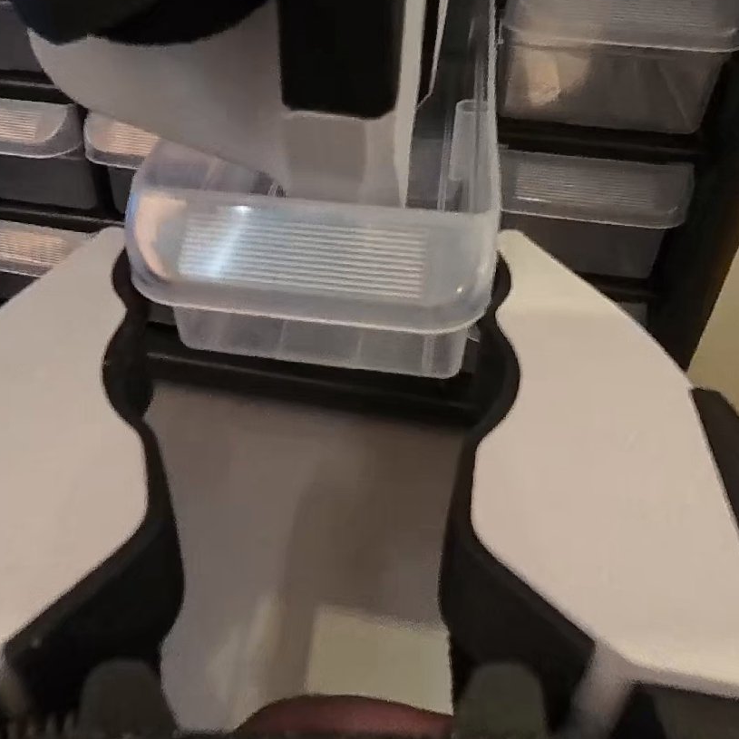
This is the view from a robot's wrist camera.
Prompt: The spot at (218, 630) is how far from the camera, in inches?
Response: 8.2 in

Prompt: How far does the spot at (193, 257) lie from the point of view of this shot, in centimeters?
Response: 10.4 cm

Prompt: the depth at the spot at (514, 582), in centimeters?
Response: 7.1 cm

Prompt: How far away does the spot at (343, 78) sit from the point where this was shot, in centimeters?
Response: 8.6 cm

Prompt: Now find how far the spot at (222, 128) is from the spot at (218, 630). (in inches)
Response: 5.9 in

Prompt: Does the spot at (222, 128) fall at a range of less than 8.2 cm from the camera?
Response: nope

